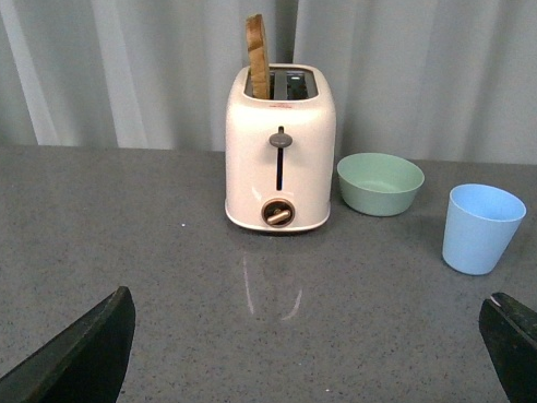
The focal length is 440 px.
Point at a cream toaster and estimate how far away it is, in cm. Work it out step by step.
Position in the image: (281, 139)
Edges: (225, 146), (333, 150)
Span in the image = sqrt((333 - 225)**2 + (150 - 146)**2) = 108 px
Physical span ~ 12.2 cm
Distance from the camera = focal length * physical span / span in the image = 440 * 12.2 / 108 = 49.7 cm
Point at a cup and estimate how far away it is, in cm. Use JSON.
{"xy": [489, 224], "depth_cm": 44.8}
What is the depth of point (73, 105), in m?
0.748
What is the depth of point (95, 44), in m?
0.685
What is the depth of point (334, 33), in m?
0.649
